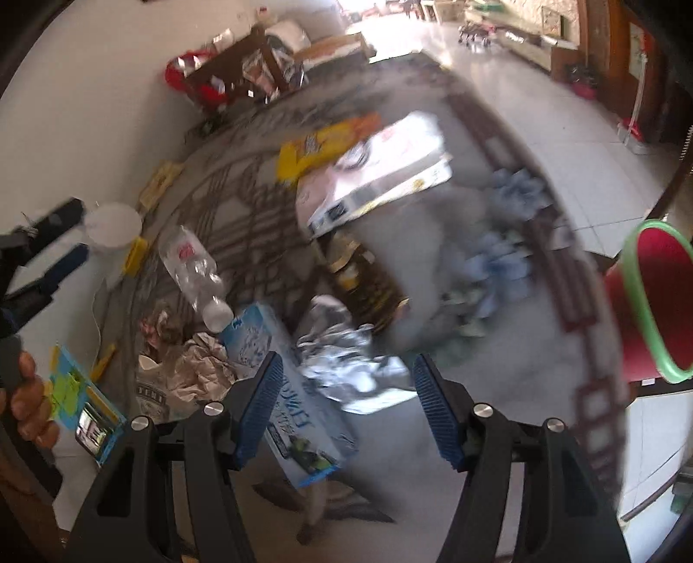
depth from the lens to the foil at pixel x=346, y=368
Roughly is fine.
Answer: 6 inches
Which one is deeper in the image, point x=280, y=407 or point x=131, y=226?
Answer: Point x=131, y=226
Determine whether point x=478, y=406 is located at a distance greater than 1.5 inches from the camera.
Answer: Yes
